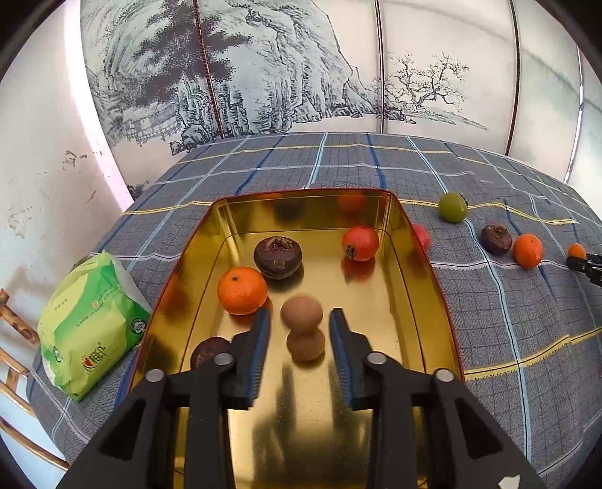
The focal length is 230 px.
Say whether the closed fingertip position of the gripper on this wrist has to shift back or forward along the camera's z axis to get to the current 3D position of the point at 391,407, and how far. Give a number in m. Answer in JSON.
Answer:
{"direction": "back", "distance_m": 0.082}

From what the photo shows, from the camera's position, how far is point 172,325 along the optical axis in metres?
0.143

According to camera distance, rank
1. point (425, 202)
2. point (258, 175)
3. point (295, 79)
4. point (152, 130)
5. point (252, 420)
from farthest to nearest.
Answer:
point (152, 130) > point (295, 79) > point (258, 175) > point (425, 202) > point (252, 420)

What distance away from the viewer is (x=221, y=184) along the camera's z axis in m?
0.354

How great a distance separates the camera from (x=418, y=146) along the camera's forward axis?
43.5 centimetres

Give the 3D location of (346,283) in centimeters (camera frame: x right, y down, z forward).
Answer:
(4.0, 2.4, 19.2)

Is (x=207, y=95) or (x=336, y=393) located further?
(x=207, y=95)

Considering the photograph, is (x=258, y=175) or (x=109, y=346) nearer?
(x=109, y=346)

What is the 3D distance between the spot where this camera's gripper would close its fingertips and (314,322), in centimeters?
2.1

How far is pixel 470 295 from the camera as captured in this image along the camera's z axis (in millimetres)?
165

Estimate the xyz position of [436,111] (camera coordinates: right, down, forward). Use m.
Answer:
(0.419, -0.442, 0.516)

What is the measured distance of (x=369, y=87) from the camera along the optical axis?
1.693ft

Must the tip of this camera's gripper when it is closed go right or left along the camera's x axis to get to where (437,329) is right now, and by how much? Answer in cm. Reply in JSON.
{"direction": "right", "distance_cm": 8.4}

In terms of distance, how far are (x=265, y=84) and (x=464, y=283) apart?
26.25 inches

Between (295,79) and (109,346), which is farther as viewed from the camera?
(295,79)

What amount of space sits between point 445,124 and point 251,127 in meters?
0.613

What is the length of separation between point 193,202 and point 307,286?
0.771ft

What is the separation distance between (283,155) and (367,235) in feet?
0.995

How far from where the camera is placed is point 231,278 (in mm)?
166

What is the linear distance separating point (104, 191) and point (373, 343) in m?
1.077

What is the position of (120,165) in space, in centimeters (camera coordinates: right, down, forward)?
(-71.3, -36.0, 66.6)

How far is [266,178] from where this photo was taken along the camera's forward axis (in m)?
0.351

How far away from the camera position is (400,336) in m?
0.153

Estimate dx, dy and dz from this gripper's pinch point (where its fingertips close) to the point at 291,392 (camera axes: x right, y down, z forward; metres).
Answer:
(-0.005, 0.055, 0.002)

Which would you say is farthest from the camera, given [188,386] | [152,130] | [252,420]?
[152,130]

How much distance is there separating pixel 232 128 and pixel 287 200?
0.561 meters

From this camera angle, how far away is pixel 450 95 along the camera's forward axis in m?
0.463
